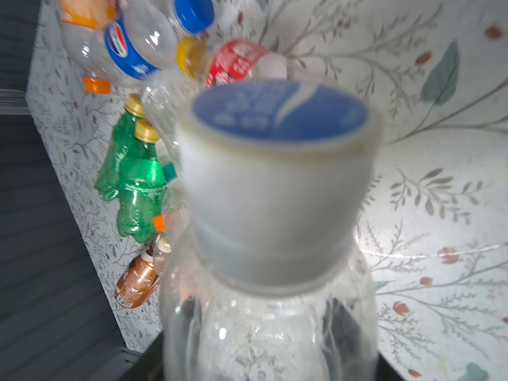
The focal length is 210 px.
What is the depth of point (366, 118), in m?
0.159
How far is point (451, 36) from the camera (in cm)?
12.5
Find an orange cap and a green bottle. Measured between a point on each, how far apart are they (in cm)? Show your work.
Orange cap: pixel (97, 86), depth: about 29.0 cm
Green bottle: pixel (123, 134), depth: about 28.2 cm
Gap across the image: about 7.4 cm
Depth gap = 29.0 - 28.2 = 0.8 cm
Distance = sqrt(gap across the image^2 + depth gap^2) = sqrt(7.4^2 + 0.8^2) = 7.4 cm
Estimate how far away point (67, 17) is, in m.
0.248
